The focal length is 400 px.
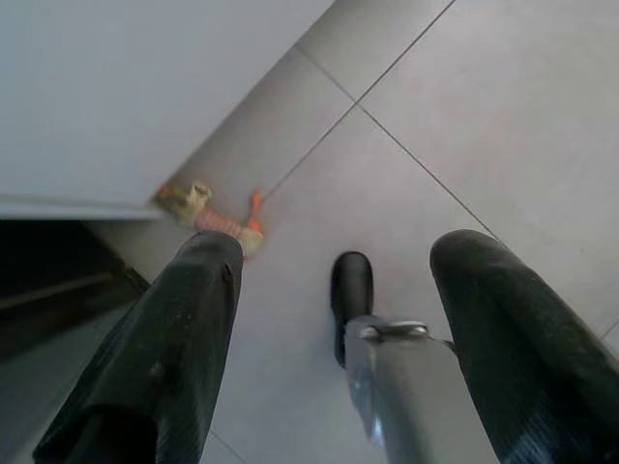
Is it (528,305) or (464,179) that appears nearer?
(528,305)

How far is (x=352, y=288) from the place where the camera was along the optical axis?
624 mm

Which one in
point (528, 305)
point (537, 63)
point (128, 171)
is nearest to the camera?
point (528, 305)

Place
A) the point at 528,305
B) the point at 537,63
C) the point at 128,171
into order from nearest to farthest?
the point at 528,305, the point at 128,171, the point at 537,63

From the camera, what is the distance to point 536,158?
24.57 inches

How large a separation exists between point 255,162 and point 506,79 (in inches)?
16.81

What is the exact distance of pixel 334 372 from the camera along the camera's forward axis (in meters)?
0.655

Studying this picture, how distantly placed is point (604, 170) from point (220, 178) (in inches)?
24.39

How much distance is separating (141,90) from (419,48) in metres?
0.465

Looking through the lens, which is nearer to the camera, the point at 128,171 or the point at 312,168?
the point at 128,171

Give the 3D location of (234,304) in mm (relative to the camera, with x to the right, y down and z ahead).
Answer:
(-19, 18, 96)

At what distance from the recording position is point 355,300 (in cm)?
61.8

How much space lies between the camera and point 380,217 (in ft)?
2.112

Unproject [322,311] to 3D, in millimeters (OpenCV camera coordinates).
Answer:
(16, 132, 650)

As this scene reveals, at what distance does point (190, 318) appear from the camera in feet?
0.207

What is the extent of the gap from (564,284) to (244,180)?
54.8cm

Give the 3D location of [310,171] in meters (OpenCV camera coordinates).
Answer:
(-0.003, -0.100, 0.649)

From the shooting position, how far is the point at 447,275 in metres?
0.096

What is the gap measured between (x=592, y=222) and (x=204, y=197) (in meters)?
0.620

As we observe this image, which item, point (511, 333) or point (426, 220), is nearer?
point (511, 333)

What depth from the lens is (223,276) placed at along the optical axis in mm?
83

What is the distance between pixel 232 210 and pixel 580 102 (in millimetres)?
586

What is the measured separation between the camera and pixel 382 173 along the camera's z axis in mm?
641
